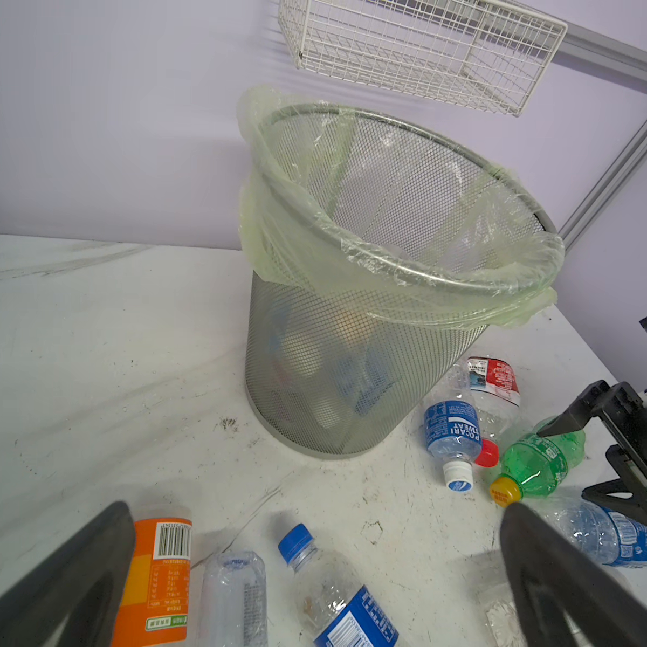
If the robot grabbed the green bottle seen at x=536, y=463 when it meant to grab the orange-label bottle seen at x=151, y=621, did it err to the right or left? right
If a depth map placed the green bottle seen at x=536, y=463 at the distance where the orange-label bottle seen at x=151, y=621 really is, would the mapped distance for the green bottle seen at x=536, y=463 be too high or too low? too low
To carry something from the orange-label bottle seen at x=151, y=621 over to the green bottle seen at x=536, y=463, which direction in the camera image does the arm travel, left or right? right
